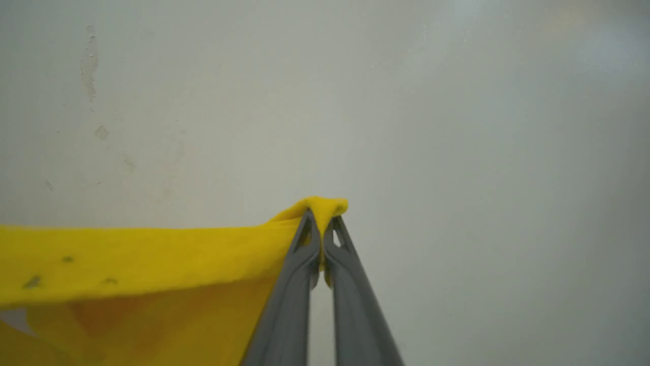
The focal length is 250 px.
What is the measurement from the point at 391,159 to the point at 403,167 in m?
0.020

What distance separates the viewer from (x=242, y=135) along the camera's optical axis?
1.072 feet

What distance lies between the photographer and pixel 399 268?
33.5 centimetres

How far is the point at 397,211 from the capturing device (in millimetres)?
334

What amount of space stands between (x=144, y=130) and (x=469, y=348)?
528 mm

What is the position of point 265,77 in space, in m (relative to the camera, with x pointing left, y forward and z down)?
(0.075, 0.325, -0.135)

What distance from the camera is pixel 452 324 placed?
0.337 meters

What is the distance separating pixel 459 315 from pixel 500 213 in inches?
5.93

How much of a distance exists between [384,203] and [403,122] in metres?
0.110

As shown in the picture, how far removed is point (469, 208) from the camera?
0.337 meters

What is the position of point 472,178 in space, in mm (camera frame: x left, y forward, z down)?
(-202, 338, -4)

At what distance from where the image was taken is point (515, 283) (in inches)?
13.55

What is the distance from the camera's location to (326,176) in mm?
326

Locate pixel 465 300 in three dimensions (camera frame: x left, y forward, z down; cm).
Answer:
(-19.5, 33.7, 16.3)

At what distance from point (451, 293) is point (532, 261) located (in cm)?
13.0

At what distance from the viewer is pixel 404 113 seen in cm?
33.5

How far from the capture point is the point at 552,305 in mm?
347

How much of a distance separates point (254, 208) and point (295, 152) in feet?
0.295
